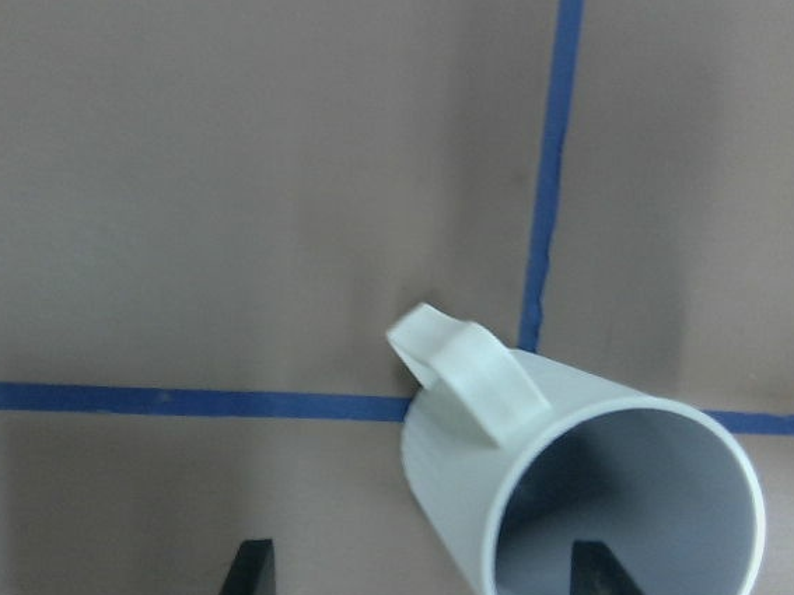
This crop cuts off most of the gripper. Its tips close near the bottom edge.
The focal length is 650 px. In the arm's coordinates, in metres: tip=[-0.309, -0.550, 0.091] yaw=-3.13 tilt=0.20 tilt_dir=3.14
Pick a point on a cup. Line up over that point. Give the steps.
Cup: at (637, 471)
Going straight down, the gripper lands at: (353, 457)
Gap right in the image ≈ 0.091 m
Gap up in the image ≈ 0.002 m
Image right, in the arm's axes = (cos(yaw), sin(yaw)) = (cos(-3.13), sin(-3.13)) = (-1.000, -0.012)
Image up, in the arm's axes = (-sin(yaw), cos(yaw)) = (0.012, -1.000)
Move = gap right * image right + gap up * image up = 0.091 * (-1.000, -0.012) + 0.002 * (0.012, -1.000) = (-0.091, -0.003) m
New position = tip + move = (-0.309, -0.550) + (-0.091, -0.003) = (-0.400, -0.553) m
Distance to move = sqrt((-0.091)^2 + (-0.003)^2) = 0.091 m
Lined up already (within 0.02 m)? 0.091 >= 0.02, so no
